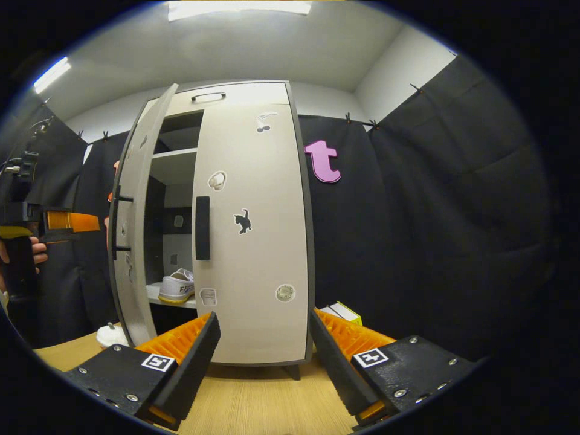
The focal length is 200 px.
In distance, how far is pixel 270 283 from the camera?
15.48 inches

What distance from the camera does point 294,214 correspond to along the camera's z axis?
42.6cm

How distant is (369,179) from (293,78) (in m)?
1.772

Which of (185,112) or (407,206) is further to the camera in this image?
(407,206)

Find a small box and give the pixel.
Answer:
[343, 311]

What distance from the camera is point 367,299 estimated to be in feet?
2.787

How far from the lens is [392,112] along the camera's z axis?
2.955ft

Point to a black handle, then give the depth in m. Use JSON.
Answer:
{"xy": [202, 228], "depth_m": 0.364}

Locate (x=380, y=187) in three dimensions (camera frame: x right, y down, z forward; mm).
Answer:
(521, -190, 1002)

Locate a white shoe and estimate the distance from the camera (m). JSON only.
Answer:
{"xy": [177, 286], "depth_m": 0.387}

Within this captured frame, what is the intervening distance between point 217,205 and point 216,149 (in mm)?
167

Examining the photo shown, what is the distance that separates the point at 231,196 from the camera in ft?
1.352

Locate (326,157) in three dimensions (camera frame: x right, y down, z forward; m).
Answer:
(0.207, -0.365, 1.000)

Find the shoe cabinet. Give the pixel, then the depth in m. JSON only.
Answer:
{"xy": [259, 96], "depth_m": 0.496}

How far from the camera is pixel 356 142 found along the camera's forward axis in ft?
3.528

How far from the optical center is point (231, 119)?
456 mm

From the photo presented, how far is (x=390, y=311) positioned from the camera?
83.8 centimetres

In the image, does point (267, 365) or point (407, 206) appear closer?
point (267, 365)

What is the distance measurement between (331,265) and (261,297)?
0.560 m

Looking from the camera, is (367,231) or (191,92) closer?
(191,92)

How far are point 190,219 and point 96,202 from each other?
562 mm
